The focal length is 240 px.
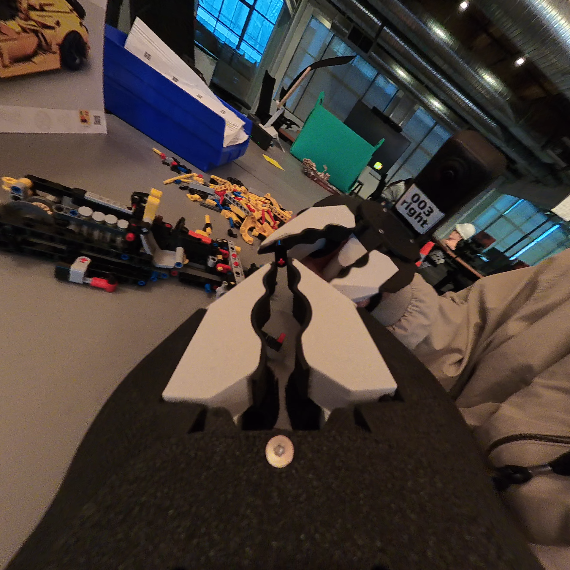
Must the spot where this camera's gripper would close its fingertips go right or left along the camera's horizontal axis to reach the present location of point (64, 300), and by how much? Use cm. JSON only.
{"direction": "left", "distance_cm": 15.3}

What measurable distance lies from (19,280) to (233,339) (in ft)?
0.591

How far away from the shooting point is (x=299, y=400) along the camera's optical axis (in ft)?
0.673

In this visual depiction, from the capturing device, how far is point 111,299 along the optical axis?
0.609ft

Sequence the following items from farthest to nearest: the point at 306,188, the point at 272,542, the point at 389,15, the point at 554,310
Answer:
the point at 389,15 > the point at 306,188 > the point at 554,310 > the point at 272,542

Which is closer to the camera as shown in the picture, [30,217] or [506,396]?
[30,217]

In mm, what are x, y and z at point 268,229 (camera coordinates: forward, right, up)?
(401, -27, 94)

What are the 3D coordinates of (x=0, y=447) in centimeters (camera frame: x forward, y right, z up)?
(10.8, -12.9, -7.4)

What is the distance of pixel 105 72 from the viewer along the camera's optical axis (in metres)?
0.387

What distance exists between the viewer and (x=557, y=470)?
0.619 ft

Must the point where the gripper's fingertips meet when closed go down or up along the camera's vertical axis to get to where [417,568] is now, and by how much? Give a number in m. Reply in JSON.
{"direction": "down", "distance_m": 0.058}

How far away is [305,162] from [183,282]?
115.5 centimetres

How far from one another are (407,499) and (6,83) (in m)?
0.422

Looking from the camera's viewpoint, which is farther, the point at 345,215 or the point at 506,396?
the point at 506,396

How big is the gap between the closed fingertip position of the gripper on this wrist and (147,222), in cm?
12.2

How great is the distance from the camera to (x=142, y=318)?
0.617 ft

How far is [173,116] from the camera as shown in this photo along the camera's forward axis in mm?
412

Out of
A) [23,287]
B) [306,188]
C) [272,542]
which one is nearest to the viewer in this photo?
[272,542]

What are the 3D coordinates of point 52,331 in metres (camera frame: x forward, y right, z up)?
(0.150, -0.146, -0.029)

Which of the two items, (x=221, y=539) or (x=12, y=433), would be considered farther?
(x=12, y=433)

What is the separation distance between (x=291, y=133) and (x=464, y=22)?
3055mm

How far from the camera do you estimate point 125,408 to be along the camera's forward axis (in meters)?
0.061

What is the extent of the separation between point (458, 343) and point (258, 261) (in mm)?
322

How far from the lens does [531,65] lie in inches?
127.28

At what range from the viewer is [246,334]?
8.3 cm

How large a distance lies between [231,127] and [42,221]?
0.466m

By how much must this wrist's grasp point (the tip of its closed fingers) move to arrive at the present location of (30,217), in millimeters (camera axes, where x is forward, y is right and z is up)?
(24, -189, 35)
